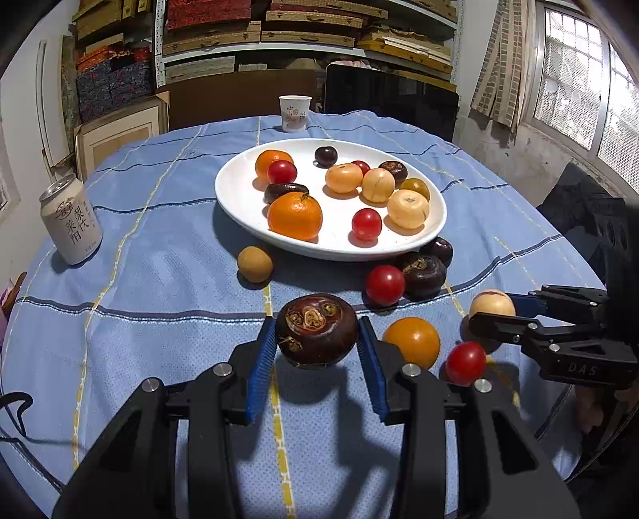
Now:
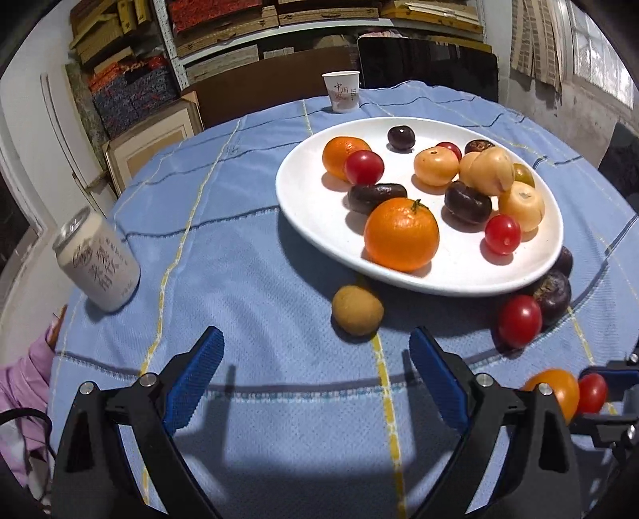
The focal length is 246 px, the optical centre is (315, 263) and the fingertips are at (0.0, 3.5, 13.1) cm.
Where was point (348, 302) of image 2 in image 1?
[247, 257]
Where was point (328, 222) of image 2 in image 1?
[250, 209]
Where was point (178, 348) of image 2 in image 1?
[125, 289]
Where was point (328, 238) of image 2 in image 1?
[246, 217]
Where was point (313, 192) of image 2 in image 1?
[243, 189]
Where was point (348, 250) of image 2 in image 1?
[258, 225]
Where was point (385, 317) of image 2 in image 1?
[275, 271]
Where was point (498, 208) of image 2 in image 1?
[387, 209]
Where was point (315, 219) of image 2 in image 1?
[241, 207]
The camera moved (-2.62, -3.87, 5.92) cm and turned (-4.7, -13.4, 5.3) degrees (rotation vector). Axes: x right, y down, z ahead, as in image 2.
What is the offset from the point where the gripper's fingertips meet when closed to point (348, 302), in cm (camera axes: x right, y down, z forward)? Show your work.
In image 1: (247, 257)
Lens distortion: small
With the camera's turn undone = (247, 257) rotated by (4.7, 13.4, -5.3) degrees = (305, 241)
Parallax in y = 241 - 302 = -61 px
Pixels from centre = 241 - 263 = -22 px
Depth = (focal length * move down - pixels from centre * move ahead) / parallax = (246 * (-3.87) - (-22) * 5.92) / (-61) = (-952.02 - (-130.24)) / (-61) = -821.78 / (-61) = 13.5 cm
Right of the camera = (x - centre x) * depth / focal length = (348 - 315) * 13.5 / 246 = 1.8 cm
Down from the camera = (y - centre y) * depth / focal length = (302 - 263) * 13.5 / 246 = 2.1 cm
Offset = (right, down, depth) - fingertips = (1.8, 2.1, 13.5) - (0.0, 3.5, 13.1) = (1.8, -1.4, 0.4) cm
Between the fingers? maybe
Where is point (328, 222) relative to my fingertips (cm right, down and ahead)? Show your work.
In image 1: (250, 209)
Lens distortion: small
With the camera's turn undone = (250, 209) rotated by (4.7, 13.4, -5.3) degrees = (303, 193)
Parallax in y = 193 - 222 = -29 px
Pixels from centre = 193 - 263 = -70 px
Depth = (focal length * move down - pixels from centre * move ahead) / parallax = (246 * (-3.87) - (-70) * 5.92) / (-29) = (-952.02 - (-414.4)) / (-29) = -537.62 / (-29) = 18.5 cm
Right of the camera = (x - centre x) * depth / focal length = (328 - 315) * 18.5 / 246 = 1.0 cm
Down from the camera = (y - centre y) * depth / focal length = (222 - 263) * 18.5 / 246 = -3.1 cm
Offset = (right, down, depth) - fingertips = (1.0, -3.1, 18.5) - (0.0, 3.5, 13.1) = (1.0, -6.6, 5.4) cm
Between the fingers? no
